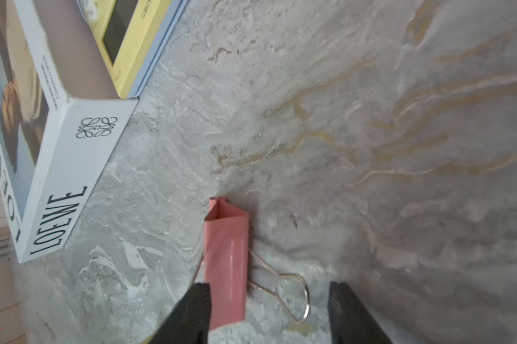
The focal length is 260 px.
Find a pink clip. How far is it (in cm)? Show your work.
Location: (225, 260)
Opposite edges: (202, 262), (248, 265)
Span in the image = sqrt((248 - 202)^2 + (265 - 262)^2) = 46 px
True span: about 2.2 cm
Depth = focal length * true span / span in the image = 260 * 2.2 / 46 = 12.4 cm
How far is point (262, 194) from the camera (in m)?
0.12
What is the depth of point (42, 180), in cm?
19.8
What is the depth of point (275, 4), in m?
0.10
